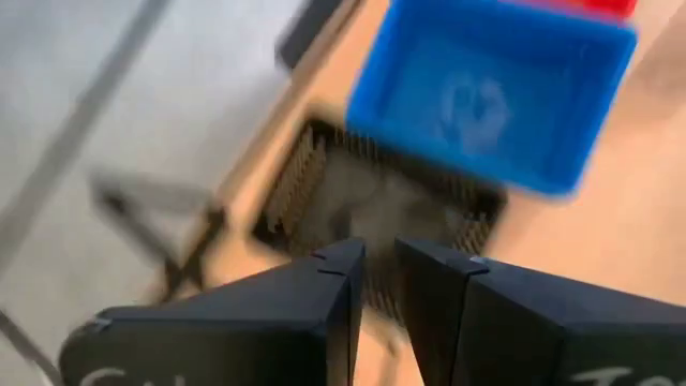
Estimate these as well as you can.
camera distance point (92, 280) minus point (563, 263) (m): 0.97
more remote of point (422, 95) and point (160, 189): point (160, 189)
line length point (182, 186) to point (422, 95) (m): 1.17
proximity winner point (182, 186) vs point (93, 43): point (182, 186)
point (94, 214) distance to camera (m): 1.33
